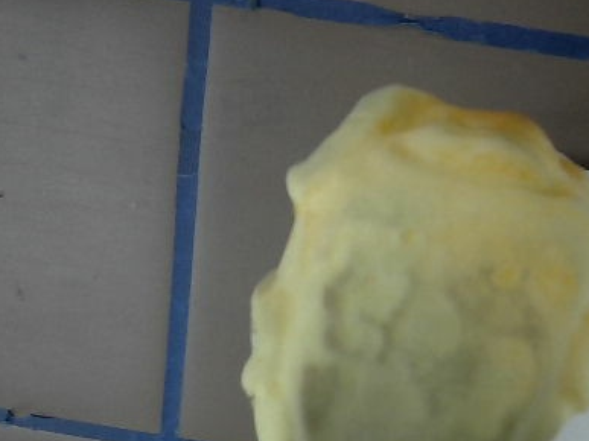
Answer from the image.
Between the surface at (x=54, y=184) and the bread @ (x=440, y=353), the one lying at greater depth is the surface at (x=54, y=184).
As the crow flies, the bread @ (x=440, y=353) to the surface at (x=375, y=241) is 1 in.
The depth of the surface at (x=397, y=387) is 5 in.
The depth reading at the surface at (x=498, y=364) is 5 in.
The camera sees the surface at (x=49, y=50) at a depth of 13 in.
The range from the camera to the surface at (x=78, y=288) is 15 in.
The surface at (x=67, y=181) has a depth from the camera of 14 in.
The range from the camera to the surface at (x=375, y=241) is 5 in.
